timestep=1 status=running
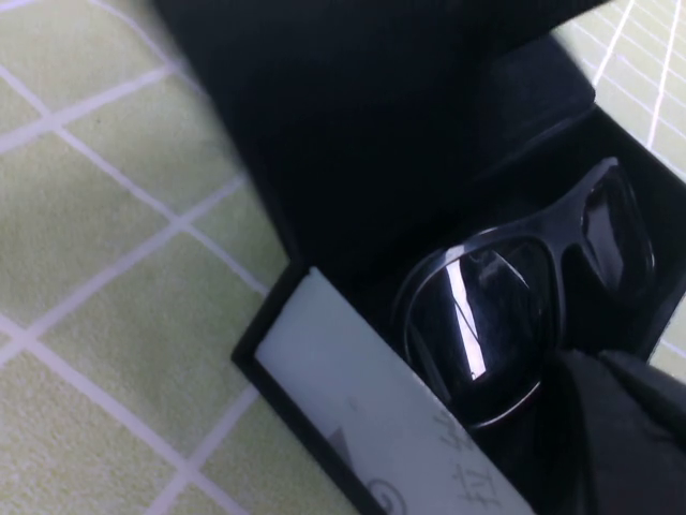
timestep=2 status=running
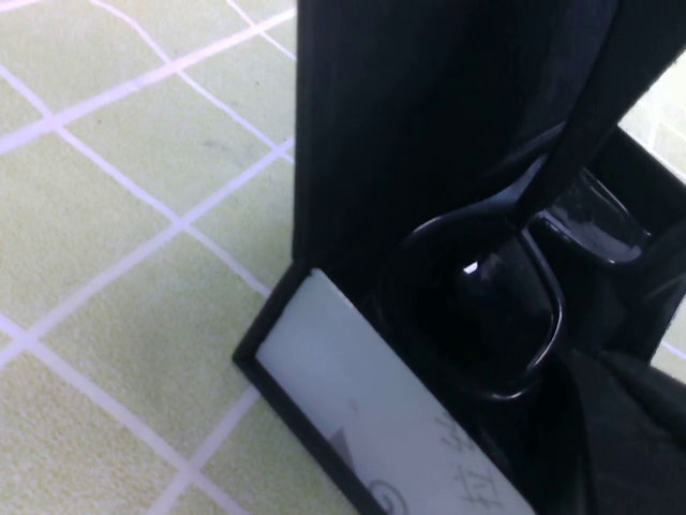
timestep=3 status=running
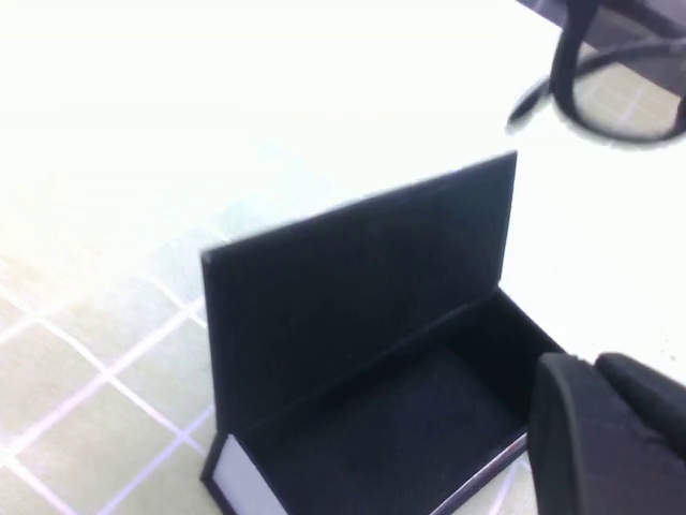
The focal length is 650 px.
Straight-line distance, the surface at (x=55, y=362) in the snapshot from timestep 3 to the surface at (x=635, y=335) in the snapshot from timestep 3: 0.322 m.
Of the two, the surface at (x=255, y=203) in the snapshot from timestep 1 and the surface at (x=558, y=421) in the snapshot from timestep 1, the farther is the surface at (x=255, y=203) in the snapshot from timestep 1.
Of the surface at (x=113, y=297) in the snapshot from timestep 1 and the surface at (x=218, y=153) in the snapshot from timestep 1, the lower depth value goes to the surface at (x=113, y=297) in the snapshot from timestep 1.
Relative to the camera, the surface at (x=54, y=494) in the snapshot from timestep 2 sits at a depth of 0.108 m.
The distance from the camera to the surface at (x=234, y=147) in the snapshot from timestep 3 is 0.391 m.
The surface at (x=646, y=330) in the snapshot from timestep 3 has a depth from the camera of 0.404 m.
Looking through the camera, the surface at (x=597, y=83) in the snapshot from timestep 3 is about 0.652 m away.
